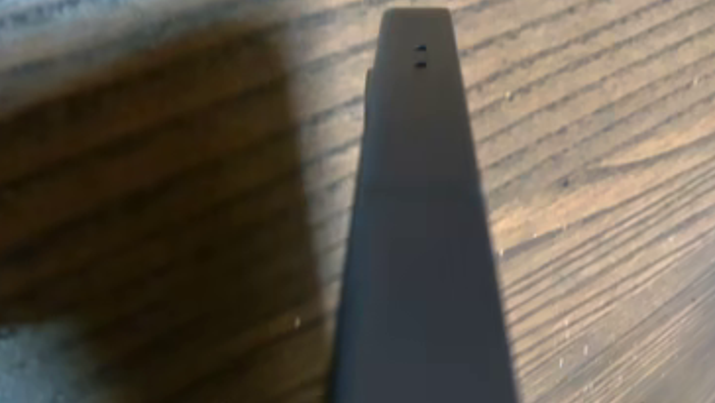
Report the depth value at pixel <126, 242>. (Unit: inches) Approx. 3.7 inches
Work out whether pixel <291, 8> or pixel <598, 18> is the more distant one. Pixel <598, 18>
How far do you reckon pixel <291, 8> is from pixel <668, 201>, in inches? Approx. 5.9 inches
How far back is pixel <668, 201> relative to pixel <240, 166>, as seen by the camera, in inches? Approx. 3.7 inches
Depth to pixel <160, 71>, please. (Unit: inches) Approx. 3.5 inches
